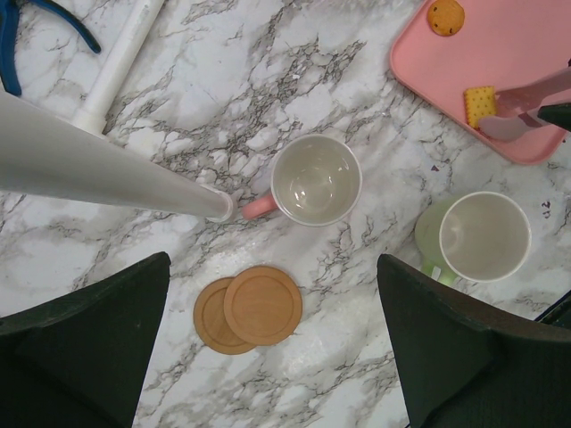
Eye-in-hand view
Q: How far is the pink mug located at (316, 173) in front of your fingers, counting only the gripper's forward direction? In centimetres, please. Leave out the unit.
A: 21.4
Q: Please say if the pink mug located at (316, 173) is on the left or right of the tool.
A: right
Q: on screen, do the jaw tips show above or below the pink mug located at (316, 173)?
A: below
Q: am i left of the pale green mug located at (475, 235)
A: yes
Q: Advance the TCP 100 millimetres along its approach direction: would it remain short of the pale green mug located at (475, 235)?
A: yes
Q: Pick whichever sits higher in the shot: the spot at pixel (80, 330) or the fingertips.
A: the fingertips
